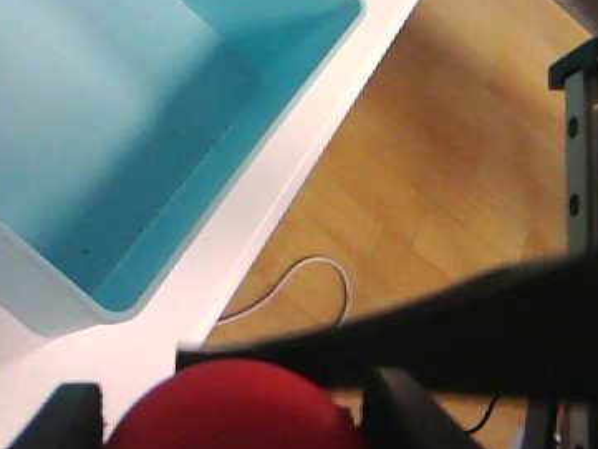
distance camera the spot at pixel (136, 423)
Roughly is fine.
about 10 centimeters

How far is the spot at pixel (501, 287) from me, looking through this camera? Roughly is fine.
about 16 centimeters

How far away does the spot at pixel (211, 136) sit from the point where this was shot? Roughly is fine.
about 47 centimeters

